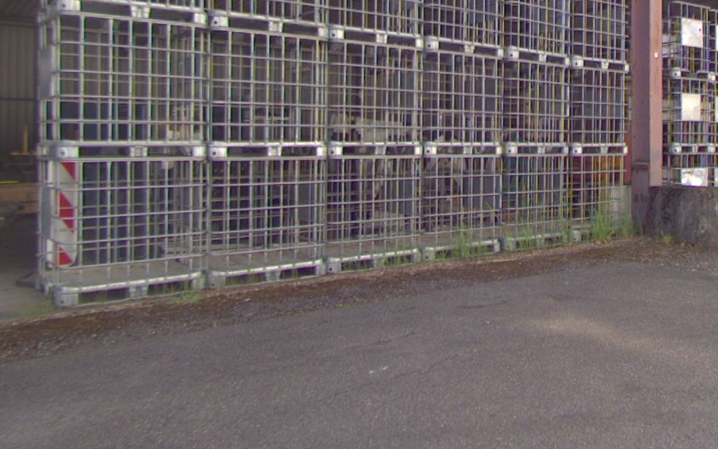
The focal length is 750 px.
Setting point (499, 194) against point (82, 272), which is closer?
point (82, 272)

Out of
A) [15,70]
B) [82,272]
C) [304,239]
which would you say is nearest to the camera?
[82,272]

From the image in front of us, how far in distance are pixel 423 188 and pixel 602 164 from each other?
4.22m

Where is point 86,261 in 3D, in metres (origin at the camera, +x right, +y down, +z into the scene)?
(-2.90, 0.35, 8.73)

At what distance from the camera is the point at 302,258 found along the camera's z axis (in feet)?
25.7

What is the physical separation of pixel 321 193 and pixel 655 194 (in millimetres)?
4835

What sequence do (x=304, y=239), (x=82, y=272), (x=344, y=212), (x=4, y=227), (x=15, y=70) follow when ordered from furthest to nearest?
(x=15, y=70)
(x=4, y=227)
(x=304, y=239)
(x=344, y=212)
(x=82, y=272)

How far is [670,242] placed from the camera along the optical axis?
9.68 meters

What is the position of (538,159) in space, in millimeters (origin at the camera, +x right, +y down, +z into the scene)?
(2248, -769, 9080)

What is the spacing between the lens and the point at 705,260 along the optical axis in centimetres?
833

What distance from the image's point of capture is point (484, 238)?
873cm

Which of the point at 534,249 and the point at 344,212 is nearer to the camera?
the point at 344,212

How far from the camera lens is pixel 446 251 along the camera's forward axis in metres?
8.66

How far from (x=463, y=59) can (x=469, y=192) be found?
1.89 m

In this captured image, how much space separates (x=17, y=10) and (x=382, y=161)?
13.0 meters

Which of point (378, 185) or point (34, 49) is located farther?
point (34, 49)

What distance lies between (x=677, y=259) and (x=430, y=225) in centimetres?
310

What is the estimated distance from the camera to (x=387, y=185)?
7927mm

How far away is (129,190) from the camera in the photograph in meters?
6.56

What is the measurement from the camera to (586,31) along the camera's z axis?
1062cm

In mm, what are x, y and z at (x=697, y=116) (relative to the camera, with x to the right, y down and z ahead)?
(5282, -1588, 10958)

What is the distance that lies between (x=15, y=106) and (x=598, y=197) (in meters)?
15.1

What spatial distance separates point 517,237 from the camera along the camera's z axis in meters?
9.06
